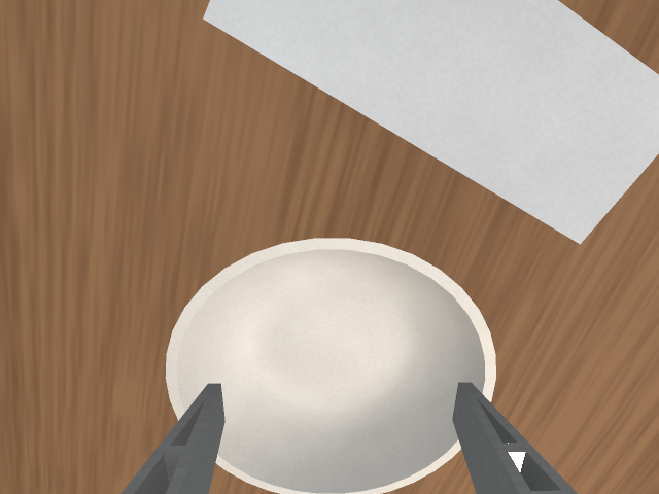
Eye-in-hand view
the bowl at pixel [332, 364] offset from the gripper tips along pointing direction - 2.9 centimeters.
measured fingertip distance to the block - 7.9 centimeters.
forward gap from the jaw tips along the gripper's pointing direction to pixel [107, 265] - 3.4 centimeters.
